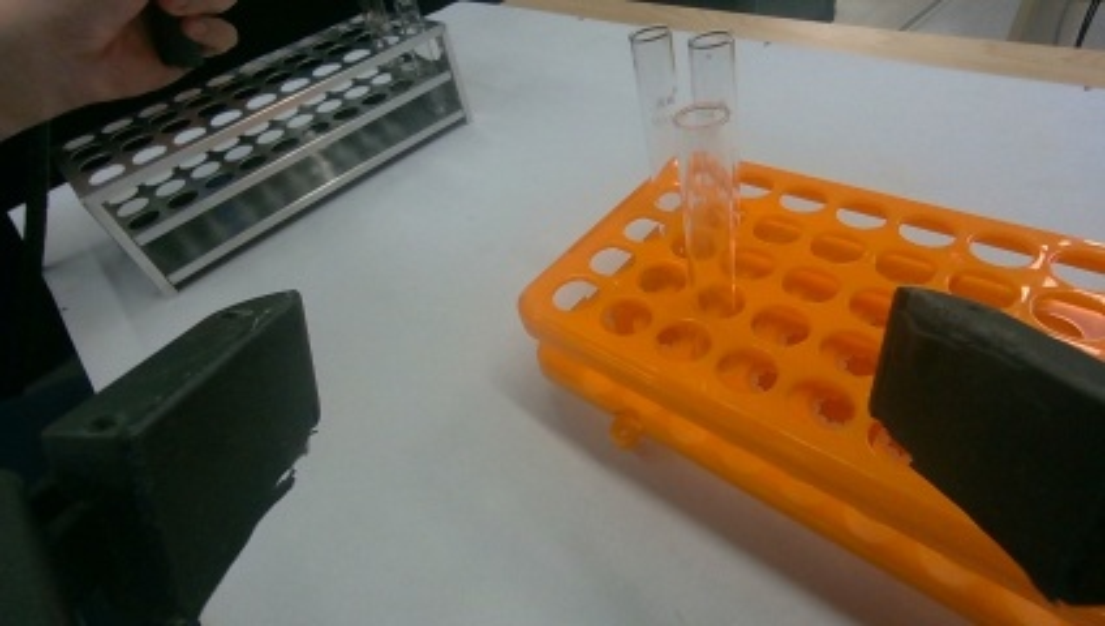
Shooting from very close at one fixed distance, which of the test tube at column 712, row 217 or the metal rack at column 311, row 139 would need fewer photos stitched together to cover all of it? The test tube
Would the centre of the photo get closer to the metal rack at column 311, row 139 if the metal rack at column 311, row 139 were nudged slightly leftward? No
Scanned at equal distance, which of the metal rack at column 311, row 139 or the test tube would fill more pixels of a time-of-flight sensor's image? The metal rack
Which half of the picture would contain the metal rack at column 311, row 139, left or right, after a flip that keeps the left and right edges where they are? Left
